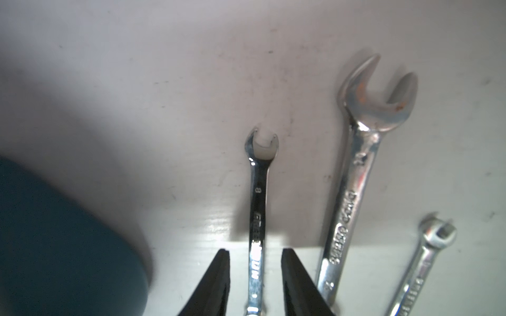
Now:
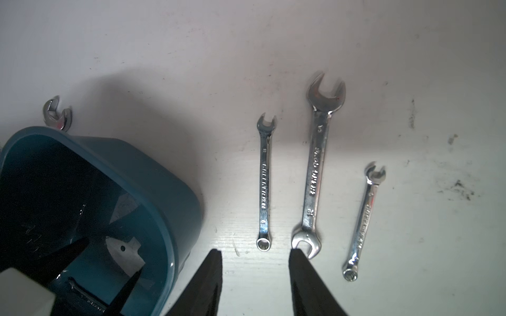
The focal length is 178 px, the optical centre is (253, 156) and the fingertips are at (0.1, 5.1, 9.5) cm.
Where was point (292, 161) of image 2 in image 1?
[303, 206]
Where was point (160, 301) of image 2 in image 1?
out of view
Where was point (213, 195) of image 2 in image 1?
[172, 251]
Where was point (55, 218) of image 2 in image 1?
out of view
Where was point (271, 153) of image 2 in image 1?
[269, 192]
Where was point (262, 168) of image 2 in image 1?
[254, 218]
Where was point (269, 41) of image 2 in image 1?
out of view
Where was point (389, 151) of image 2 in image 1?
[466, 196]
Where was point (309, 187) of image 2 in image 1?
[330, 249]
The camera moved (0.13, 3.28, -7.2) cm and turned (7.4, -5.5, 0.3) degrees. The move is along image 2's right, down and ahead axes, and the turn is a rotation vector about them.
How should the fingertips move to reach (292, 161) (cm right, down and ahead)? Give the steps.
In image 1: (303, 206)
Lens distortion: small
With the camera's turn undone = (303, 206) rotated by (-7.4, 5.5, -0.3) degrees = (325, 234)
Shift in y = 234 - 161 = 73 px
Pixels from centre = 234 - 156 = 78 px
Depth = (focal length × move down - pixels from centre × move ahead) / shift = (178 × 3.28 - 78 × (-7.2)) / 73 = (583.84 - (-561.6)) / 73 = 1145.44 / 73 = 15.7 cm
Right of the camera = (x - centre x) × depth / focal length = (292 - 253) × 15.7 / 178 = 3.4 cm
Down from the camera = (y - centre y) × depth / focal length = (161 - 156) × 15.7 / 178 = 0.4 cm
Offset = (right, down, depth) - fingertips = (3.4, 0.4, 15.7) - (0.1, 5.1, 9.5) = (3.3, -4.7, 6.2) cm
Between the fingers? no
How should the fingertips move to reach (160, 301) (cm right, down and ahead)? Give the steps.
In image 1: out of view, so can't triangulate
Depth ≈ 13.0 cm
Right of the camera ≈ -6.9 cm
Down from the camera ≈ 9.9 cm
Offset = (right, down, depth) - fingertips = (-6.9, 9.9, 13.0) - (0.1, 5.1, 9.5) = (-7.0, 4.8, 3.5) cm
Between the fingers? no
